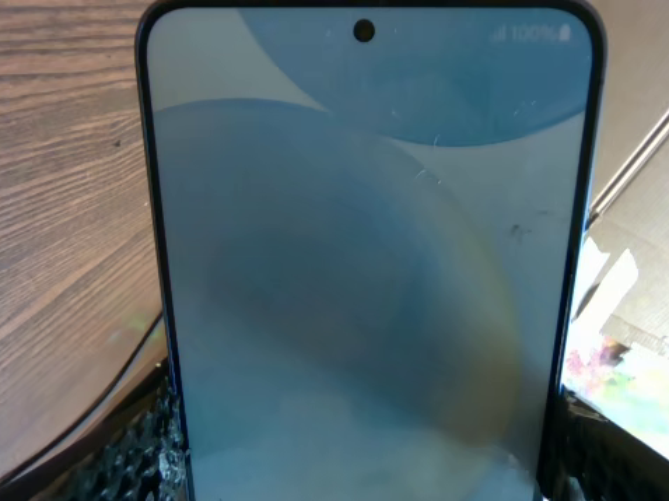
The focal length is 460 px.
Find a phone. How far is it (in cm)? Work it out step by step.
Position in the image: (370, 133)
Endpoints: (158, 251), (577, 251)
Size in pixels = 577 - 158 = 419 px
Real size ~ 7.5 cm
Distance from the camera = focal length * real size / size in pixels = 460 * 7.5 / 419 = 8.2 cm
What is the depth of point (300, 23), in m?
0.07
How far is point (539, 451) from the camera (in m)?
0.09
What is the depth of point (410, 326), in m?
0.09
